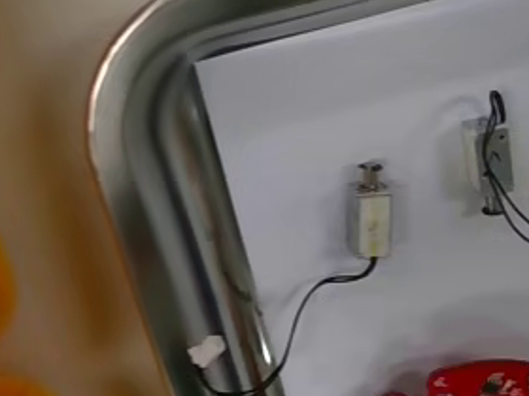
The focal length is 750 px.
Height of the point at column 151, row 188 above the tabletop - 2.5 cm.
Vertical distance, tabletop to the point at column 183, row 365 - 3.2 cm.
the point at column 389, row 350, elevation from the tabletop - 0.0 cm.
